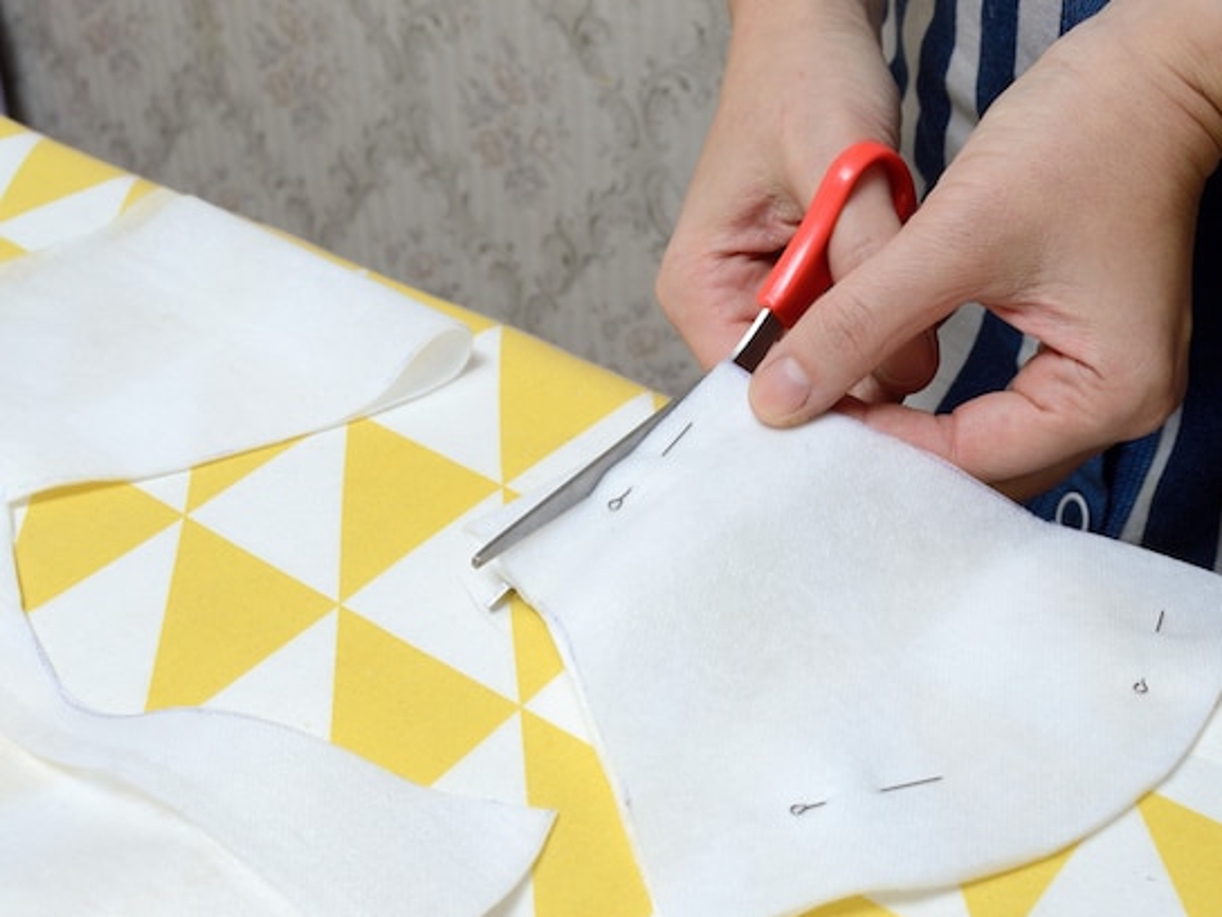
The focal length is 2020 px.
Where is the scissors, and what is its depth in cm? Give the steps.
Position in the image: (767, 324)
Edges: (479, 567), (901, 158)
Size in pixels = √((901 − 479)² + (567 − 158)²) = 588 px
Physical size ≈ 14.8 cm
Depth = focal length × physical size ÷ size in pixels = 2020 × 14.8 ÷ 588 = 50.8 cm
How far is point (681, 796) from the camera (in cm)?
43.5
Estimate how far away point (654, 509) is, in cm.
47.6
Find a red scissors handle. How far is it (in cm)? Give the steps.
Position in the image: (821, 225)
Edges: (771, 311), (888, 147)
Size in pixels = √((888 − 771)² + (311 − 147)²) = 201 px
Physical size ≈ 5.1 cm
Depth = focal length × physical size ÷ size in pixels = 2020 × 5.1 ÷ 201 = 51.3 cm
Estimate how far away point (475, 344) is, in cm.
55.7
